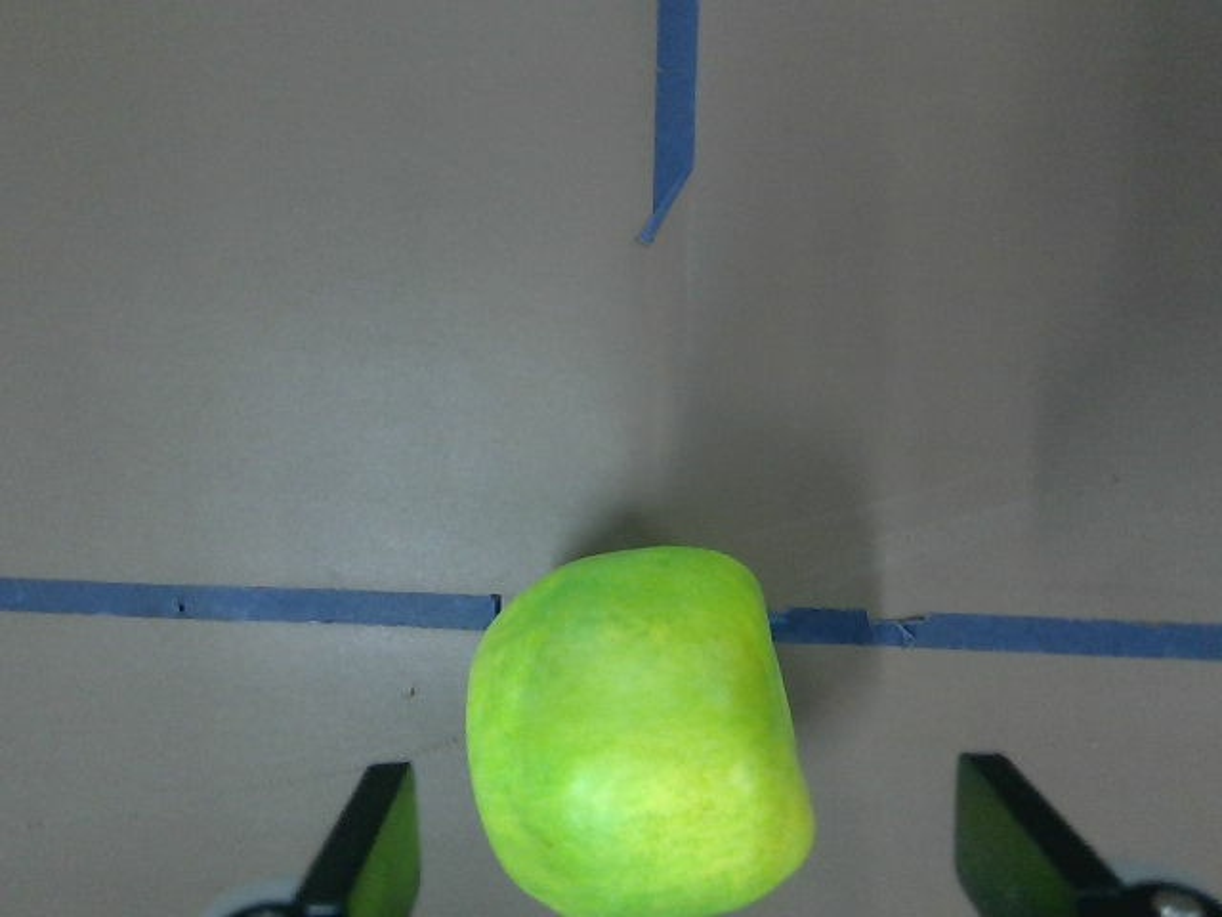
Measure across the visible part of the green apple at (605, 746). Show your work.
Real span ≈ 6.8 cm
Opposite edges: (472, 777), (787, 705)
Span in the image = sqrt((787 - 472)^2 + (777 - 705)^2) = 323 px
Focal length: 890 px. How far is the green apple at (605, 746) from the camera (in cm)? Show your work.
Distance = focal length * real span / span in the image = 890 * 6.8 / 323 = 18.7 cm
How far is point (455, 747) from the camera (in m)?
0.252
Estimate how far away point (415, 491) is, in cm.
24.1
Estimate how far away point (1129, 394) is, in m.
0.219
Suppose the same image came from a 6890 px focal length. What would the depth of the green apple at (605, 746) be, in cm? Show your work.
Distance = focal length * real span / span in the image = 6890 * 6.8 / 323 = 145.1 cm
